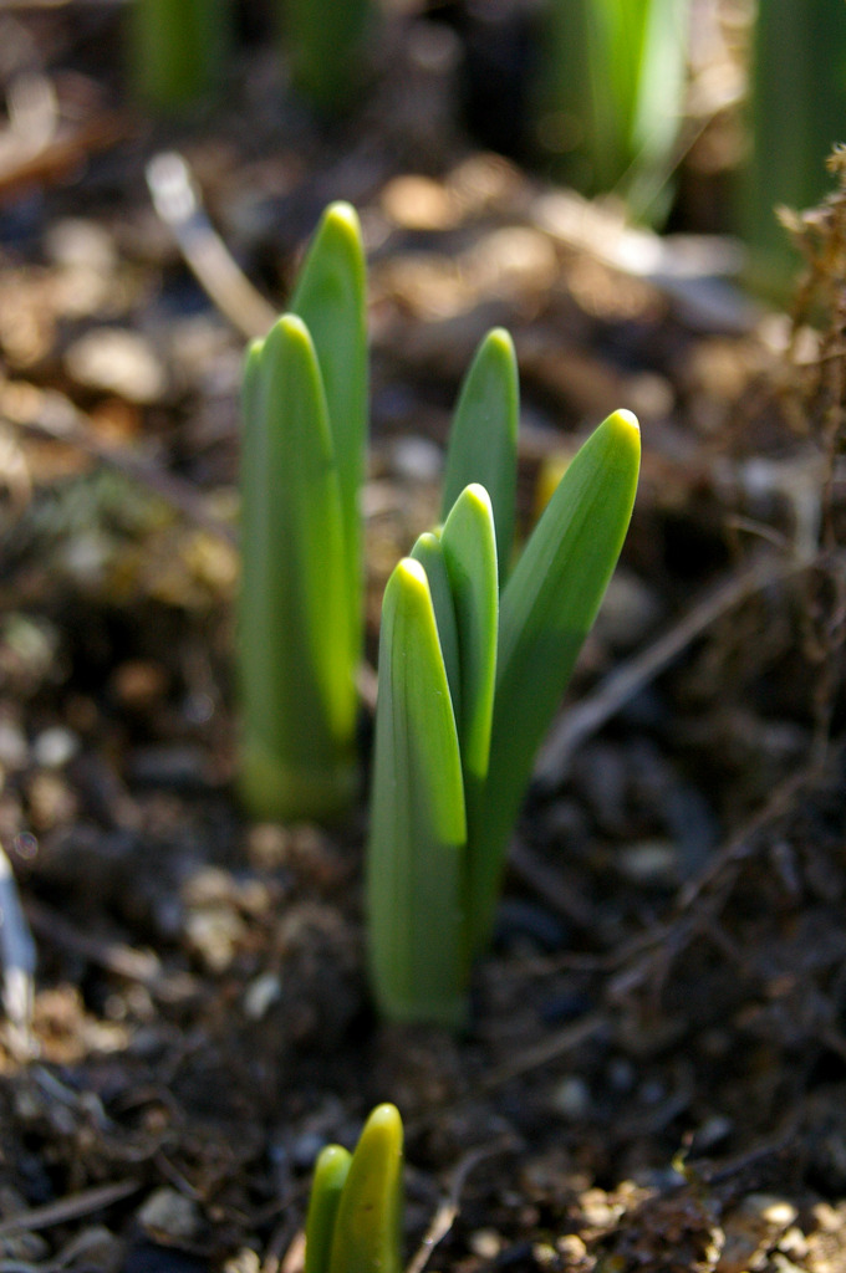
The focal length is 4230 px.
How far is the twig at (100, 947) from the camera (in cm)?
64.3
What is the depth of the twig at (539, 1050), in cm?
61.7
